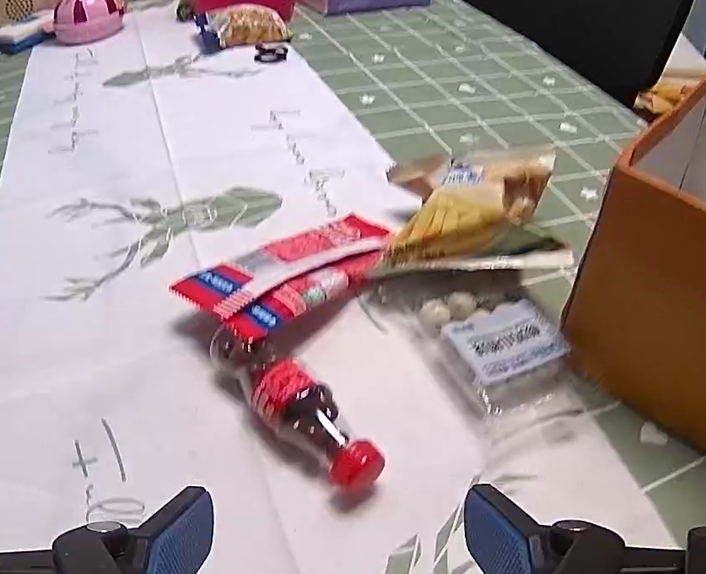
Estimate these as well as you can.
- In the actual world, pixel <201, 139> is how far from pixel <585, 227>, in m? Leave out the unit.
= 0.300
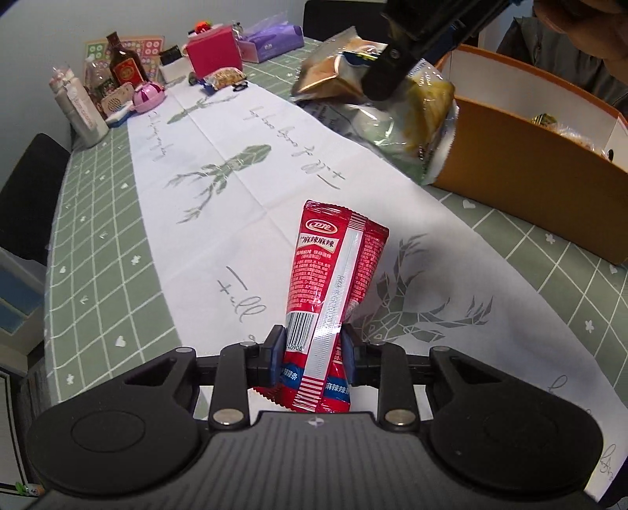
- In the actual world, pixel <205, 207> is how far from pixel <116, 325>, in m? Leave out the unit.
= 0.181
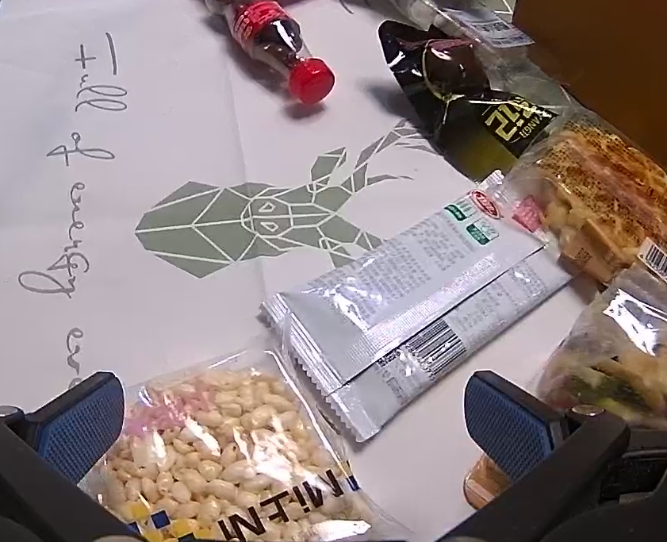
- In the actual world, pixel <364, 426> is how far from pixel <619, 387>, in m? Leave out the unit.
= 0.090
